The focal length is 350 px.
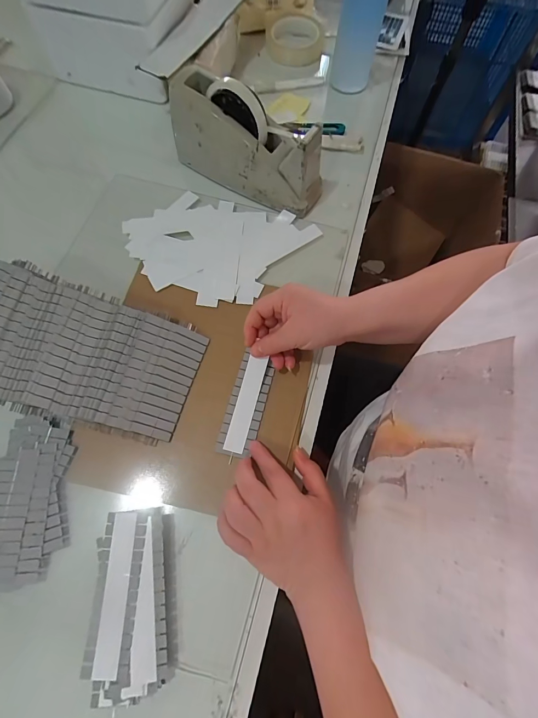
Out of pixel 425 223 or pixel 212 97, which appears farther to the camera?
pixel 425 223

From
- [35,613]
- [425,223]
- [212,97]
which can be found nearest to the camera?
[35,613]

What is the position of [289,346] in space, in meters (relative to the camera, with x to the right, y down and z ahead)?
(0.021, -0.013, 0.360)

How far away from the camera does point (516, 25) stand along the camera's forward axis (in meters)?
1.215

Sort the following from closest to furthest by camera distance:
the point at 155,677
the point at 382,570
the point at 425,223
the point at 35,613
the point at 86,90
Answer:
the point at 382,570 < the point at 155,677 < the point at 35,613 < the point at 86,90 < the point at 425,223

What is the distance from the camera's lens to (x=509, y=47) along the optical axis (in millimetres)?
1278

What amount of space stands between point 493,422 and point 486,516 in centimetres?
5.9

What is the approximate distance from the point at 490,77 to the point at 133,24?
4.996 feet

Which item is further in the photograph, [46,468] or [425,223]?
[425,223]

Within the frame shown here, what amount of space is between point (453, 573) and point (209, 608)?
0.229 m

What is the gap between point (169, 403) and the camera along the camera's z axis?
1.229ft

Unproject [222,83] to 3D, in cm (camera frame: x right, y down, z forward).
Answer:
(-5.6, -32.7, 41.0)

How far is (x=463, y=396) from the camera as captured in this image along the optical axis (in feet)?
0.837

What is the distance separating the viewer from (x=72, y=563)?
33.0 cm

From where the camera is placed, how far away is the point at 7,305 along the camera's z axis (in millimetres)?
354

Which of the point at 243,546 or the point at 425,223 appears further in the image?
the point at 425,223

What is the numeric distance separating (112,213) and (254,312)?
26.9cm

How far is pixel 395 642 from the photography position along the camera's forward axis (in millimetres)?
222

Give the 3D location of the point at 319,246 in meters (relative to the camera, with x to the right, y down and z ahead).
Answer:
(0.068, -0.151, 0.466)

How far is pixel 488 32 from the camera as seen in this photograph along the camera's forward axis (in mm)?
1201

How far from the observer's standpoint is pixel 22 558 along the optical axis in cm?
32.1

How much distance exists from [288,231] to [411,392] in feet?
0.928

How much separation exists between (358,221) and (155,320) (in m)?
0.313
